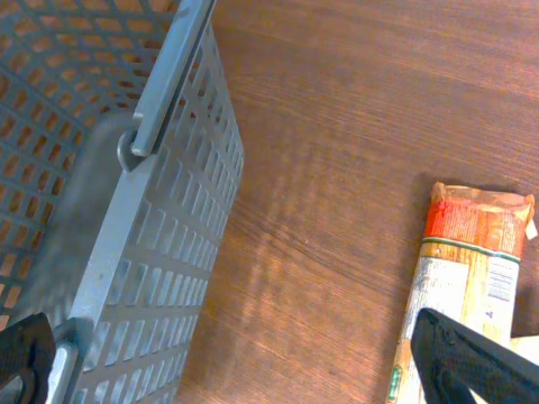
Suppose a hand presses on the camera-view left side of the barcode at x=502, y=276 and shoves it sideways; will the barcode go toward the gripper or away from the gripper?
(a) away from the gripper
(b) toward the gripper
(a) away from the gripper
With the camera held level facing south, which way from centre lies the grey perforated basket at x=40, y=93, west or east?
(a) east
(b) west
(a) east
